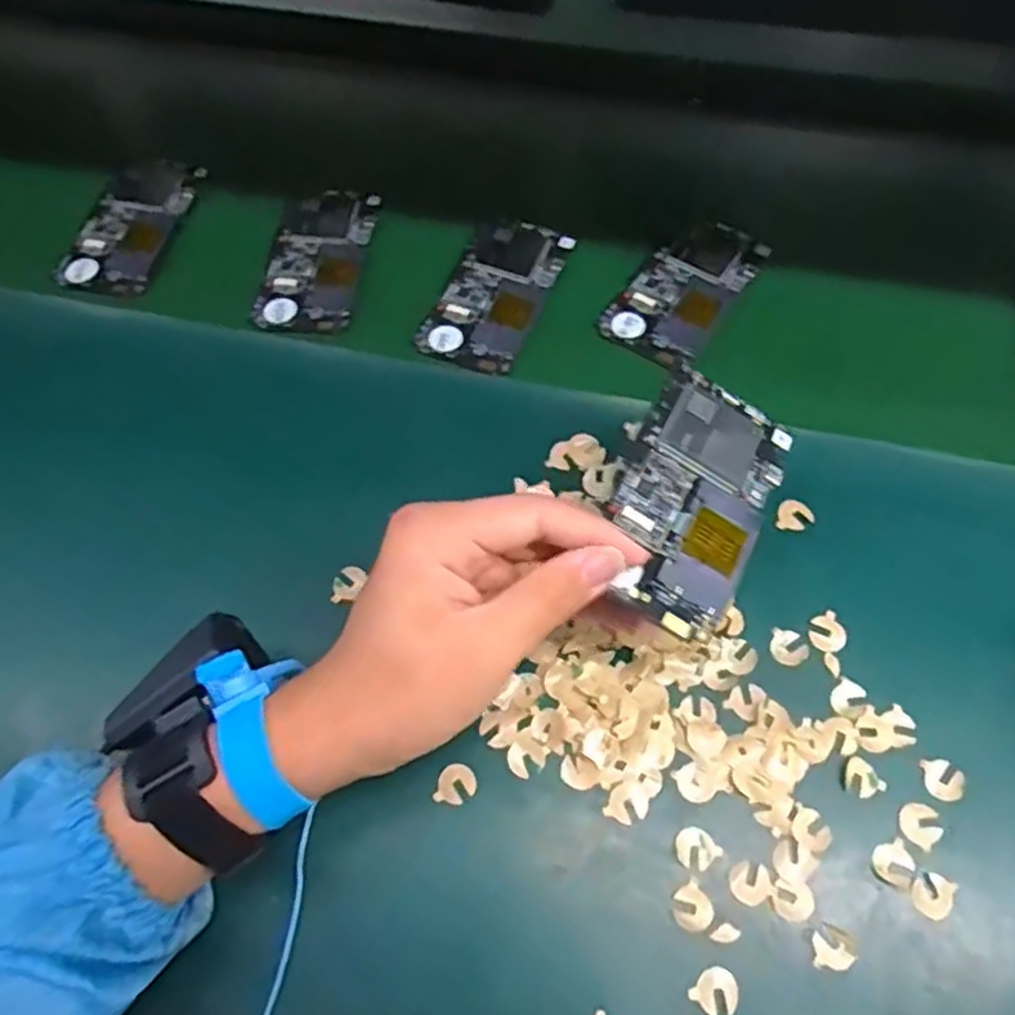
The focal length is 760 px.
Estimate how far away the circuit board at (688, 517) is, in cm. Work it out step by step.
Opposite edges: (735, 395), (643, 614)
True size ≈ 10.4 cm
Size in the image = √((735 − 643)² + (614 − 395)²) = 238 px
Depth = focal length × true size / size in the image = 760 × 10.4 / 238 = 33.2 cm
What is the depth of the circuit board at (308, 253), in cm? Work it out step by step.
Opposite edges: (337, 190), (296, 332)
True size ≈ 10.0 cm
Size in the image = √((337 − 296)² + (332 − 190)²) = 148 px
Depth = focal length × true size / size in the image = 760 × 10.0 / 148 = 51.4 cm
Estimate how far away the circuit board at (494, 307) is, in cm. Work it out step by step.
Opposite edges: (530, 223), (456, 363)
True size ≈ 10.3 cm
Size in the image = √((530 − 456)² + (363 − 223)²) = 158 px
Depth = focal length × true size / size in the image = 760 × 10.3 / 158 = 49.5 cm
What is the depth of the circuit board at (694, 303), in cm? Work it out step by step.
Opposite edges: (728, 225), (635, 351)
True size ≈ 10.2 cm
Size in the image = √((728 − 635)² + (351 − 225)²) = 157 px
Depth = focal length × true size / size in the image = 760 × 10.2 / 157 = 49.4 cm
